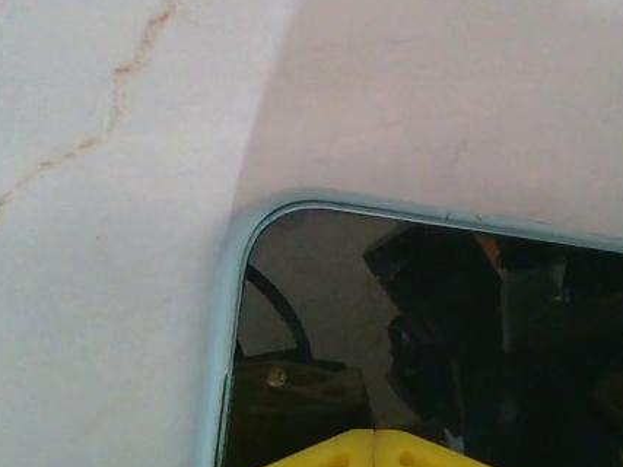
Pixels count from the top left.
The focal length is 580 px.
Query: Has the surface at (537, 365) got more than 3.6 inches of space between it and the camera?
Result: Yep
Query: Has the surface at (382, 234) got more than 7 inches of space between it and the camera?
Result: Nope
Query: Has the surface at (490, 101) got more than 6.9 inches of space between it and the camera?
Result: Nope
Query: Has the surface at (275, 388) got more than 8.5 inches of space between it and the camera?
Result: Nope
Query: Has the surface at (126, 410) got more than 6 inches of space between it and the camera?
Result: Nope
Query: Has the surface at (525, 431) got more than 10 inches of space between it and the camera?
Result: Nope
